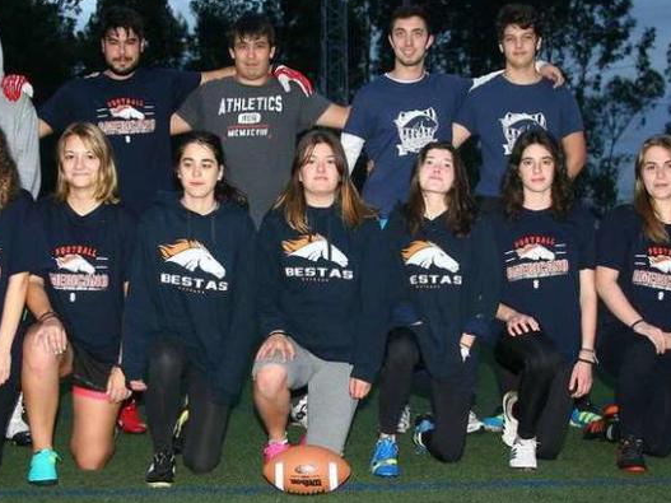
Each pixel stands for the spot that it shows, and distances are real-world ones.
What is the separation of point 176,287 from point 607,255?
2.09 meters

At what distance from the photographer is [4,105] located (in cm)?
593

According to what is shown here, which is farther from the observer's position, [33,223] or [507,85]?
[507,85]

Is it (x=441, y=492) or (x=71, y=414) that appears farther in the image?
(x=71, y=414)

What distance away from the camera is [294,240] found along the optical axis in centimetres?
521

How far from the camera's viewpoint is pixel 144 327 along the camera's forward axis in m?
5.00

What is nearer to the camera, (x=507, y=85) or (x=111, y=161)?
(x=111, y=161)

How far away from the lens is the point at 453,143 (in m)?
6.11

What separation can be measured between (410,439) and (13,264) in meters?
2.27

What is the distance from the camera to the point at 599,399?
7.11 meters

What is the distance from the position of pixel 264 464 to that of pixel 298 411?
3.81ft

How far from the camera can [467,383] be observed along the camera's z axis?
524cm

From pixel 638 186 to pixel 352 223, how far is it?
1520 millimetres

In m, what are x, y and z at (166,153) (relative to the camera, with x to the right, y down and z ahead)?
(-0.95, -0.55, 6.33)

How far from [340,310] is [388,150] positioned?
124cm

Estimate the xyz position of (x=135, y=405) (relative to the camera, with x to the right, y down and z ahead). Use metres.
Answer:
(-1.13, 0.87, 6.34)

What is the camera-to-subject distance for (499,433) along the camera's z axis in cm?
611

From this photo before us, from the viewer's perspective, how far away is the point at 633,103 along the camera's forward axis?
1622 inches

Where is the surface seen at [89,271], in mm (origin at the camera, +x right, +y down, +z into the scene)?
(-1132, 94, 5165)

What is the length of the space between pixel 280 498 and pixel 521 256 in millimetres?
1772

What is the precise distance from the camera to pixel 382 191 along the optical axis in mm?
6061
